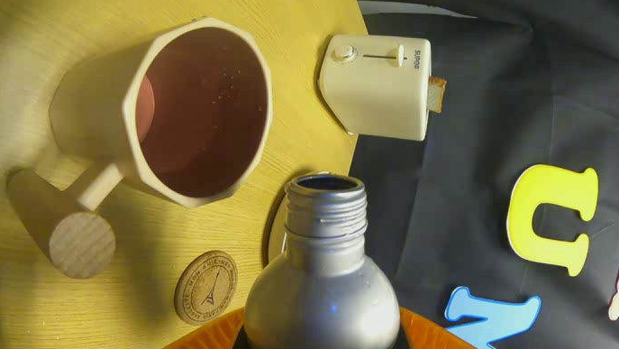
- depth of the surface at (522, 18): 62.8 centimeters
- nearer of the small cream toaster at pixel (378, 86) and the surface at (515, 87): The small cream toaster at pixel (378, 86)
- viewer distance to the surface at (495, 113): 66.2 centimeters
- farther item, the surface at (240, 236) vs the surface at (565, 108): The surface at (565, 108)
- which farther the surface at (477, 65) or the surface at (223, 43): The surface at (477, 65)
